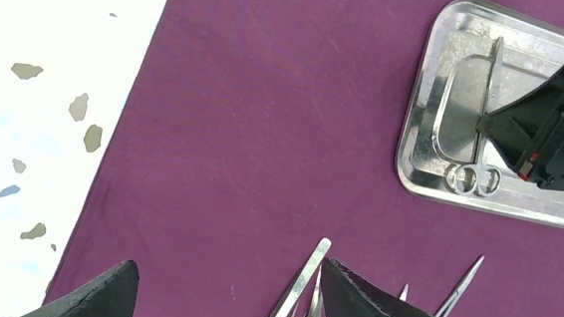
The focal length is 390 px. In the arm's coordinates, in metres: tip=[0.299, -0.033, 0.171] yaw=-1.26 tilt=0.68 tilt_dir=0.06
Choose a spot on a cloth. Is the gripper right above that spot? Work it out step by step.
Cloth: pixel (250, 152)
Spot straight below the gripper: (198, 194)
Gap right in the picture ~ 0.041 m
Gap up in the picture ~ 0.032 m
Picture right, in the arm's axes = (cos(yaw), sin(yaw)) = (cos(-1.26), sin(-1.26)) = (0.306, -0.952)
Picture up, in the arm's axes = (-sin(yaw), cos(yaw)) = (0.952, 0.306)
Move = gap right * picture right + gap up * picture up = 0.041 * (0.306, -0.952) + 0.032 * (0.952, 0.306) = (0.043, -0.029) m
Goal = tip + move = (0.299, -0.033) + (0.043, -0.029) = (0.342, -0.062) m
Distance to move = sqrt(0.043**2 + (-0.029)**2) = 0.052 m
Lined up (within 0.02 m)? 0.052 >= 0.02, so no
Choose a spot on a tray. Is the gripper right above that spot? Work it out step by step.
Tray: pixel (445, 106)
Spot straight below the gripper: (198, 194)
Gap right in the picture ~ 0.210 m
Gap up in the picture ~ 0.069 m
Picture right, in the arm's axes = (cos(yaw), sin(yaw)) = (cos(-1.26), sin(-1.26)) = (0.306, -0.952)
Picture up, in the arm's axes = (-sin(yaw), cos(yaw)) = (0.952, 0.306)
Move = gap right * picture right + gap up * picture up = 0.210 * (0.306, -0.952) + 0.069 * (0.952, 0.306) = (0.130, -0.179) m
Goal = tip + move = (0.299, -0.033) + (0.130, -0.179) = (0.429, -0.212) m
Distance to move = sqrt(0.130**2 + (-0.179)**2) = 0.221 m
Lined up (within 0.02 m)? 0.221 >= 0.02, so no
